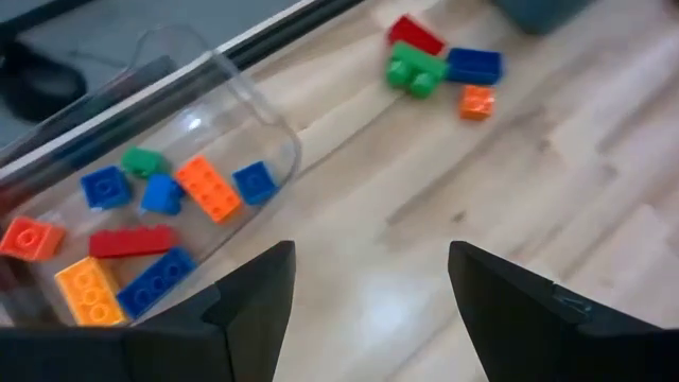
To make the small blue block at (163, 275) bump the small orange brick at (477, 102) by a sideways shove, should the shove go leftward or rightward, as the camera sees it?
Rightward
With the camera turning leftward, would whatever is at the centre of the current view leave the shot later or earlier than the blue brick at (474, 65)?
Later
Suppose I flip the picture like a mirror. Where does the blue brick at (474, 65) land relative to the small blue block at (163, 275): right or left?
Left
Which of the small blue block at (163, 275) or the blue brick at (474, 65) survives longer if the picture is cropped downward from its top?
The small blue block
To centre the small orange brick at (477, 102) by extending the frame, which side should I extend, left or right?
Right
